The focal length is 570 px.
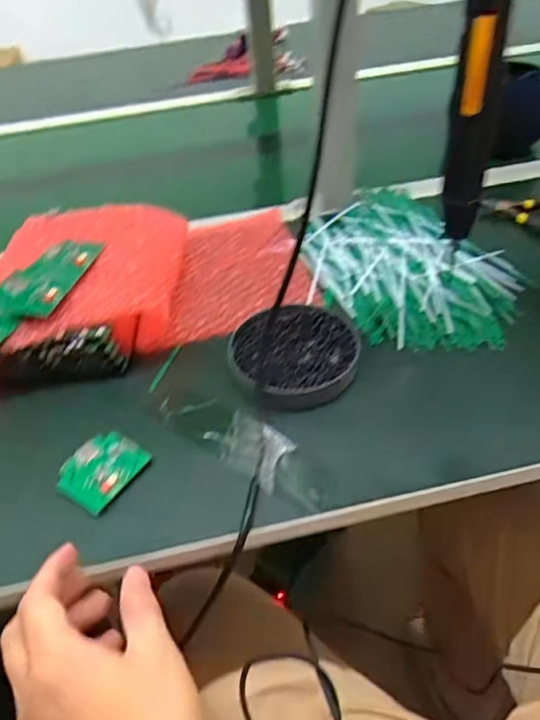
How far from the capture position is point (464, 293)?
0.573 m

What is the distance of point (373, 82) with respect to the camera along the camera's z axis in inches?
47.14

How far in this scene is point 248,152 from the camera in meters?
1.131

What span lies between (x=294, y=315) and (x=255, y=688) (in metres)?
0.324

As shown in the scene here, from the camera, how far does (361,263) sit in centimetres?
62.8

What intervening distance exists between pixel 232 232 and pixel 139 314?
0.775 feet

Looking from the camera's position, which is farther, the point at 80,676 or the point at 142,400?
the point at 142,400

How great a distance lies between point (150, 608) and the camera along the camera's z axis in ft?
1.045

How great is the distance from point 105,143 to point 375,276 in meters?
0.725

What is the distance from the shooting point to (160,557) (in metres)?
0.395

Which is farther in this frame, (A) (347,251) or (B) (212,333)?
(A) (347,251)

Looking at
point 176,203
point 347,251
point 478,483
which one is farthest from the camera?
point 176,203

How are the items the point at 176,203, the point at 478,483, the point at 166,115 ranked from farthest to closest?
the point at 176,203 > the point at 166,115 > the point at 478,483

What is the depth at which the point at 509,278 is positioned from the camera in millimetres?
600

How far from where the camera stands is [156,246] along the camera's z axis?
0.607 metres

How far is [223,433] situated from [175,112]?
2.675 feet

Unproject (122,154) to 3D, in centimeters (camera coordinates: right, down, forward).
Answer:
(-29.4, -41.0, 113.7)

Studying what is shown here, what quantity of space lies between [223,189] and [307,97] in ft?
0.986

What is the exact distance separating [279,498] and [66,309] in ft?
0.820

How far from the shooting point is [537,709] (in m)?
0.473

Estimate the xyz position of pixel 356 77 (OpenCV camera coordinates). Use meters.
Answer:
(0.178, -0.581, 1.173)

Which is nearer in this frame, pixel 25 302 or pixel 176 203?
pixel 25 302

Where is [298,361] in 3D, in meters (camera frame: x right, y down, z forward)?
(0.025, 0.002, 0.506)
